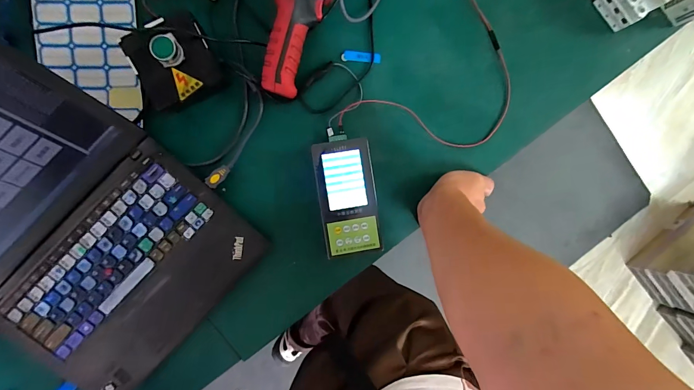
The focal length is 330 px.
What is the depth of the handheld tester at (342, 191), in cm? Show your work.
Edges: (340, 139), (357, 252)
Real span ~ 15.3 cm
Apparent span = sqrt((357 - 340)**2 + (252 - 139)**2) = 114 px
Distance = focal length * real span / apparent span = 330 * 15.3 / 114 = 44.3 cm
